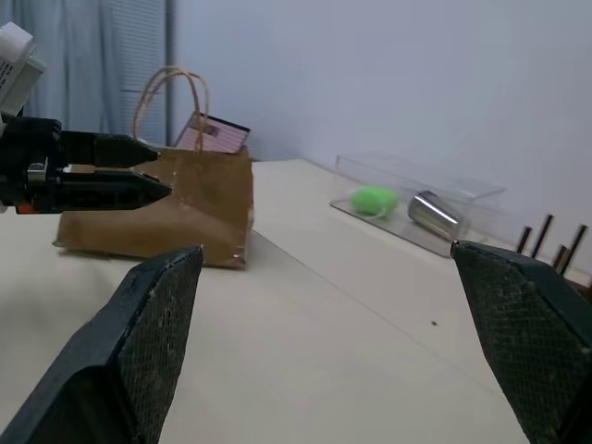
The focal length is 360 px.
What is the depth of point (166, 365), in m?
0.074
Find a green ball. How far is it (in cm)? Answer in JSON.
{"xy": [373, 199], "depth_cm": 63.1}
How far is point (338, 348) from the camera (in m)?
0.314
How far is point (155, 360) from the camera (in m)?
0.070
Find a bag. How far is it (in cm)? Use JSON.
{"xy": [206, 212], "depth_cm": 41.1}
